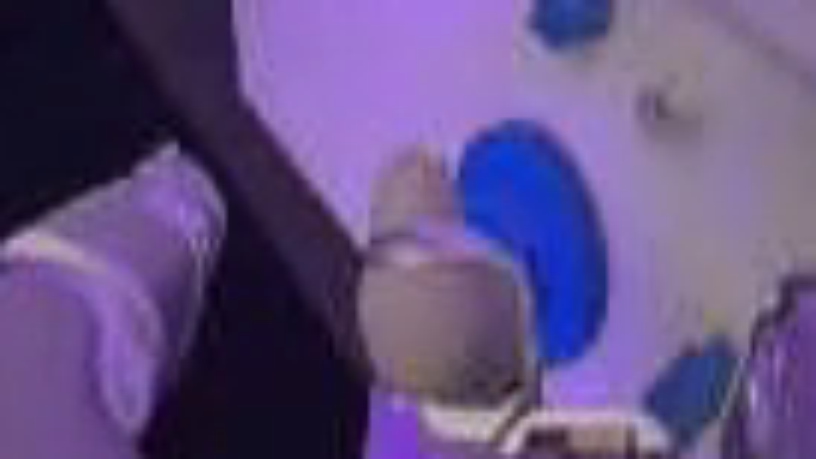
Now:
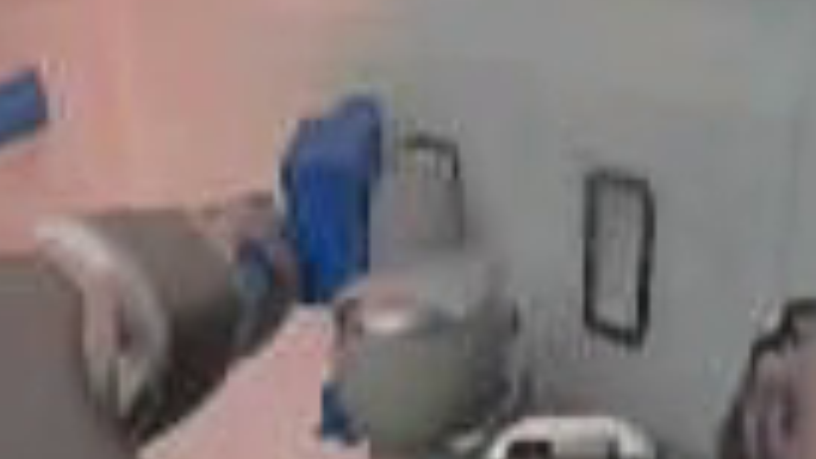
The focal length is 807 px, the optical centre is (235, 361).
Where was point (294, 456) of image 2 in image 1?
[495, 56]
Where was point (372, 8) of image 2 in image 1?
out of view
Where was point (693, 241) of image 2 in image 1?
out of view
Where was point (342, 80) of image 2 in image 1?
out of view
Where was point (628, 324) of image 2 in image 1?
out of view
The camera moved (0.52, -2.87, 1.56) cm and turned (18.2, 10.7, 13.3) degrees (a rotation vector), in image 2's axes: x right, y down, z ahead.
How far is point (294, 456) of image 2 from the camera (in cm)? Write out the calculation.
Match in image 1: (495, 56)
Lens distortion: too large to triangulate
Depth by eye ≈ 22.6 cm
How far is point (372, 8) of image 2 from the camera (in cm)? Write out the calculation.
Match in image 1: out of view, so can't triangulate
Depth by eye ≈ 14.4 cm
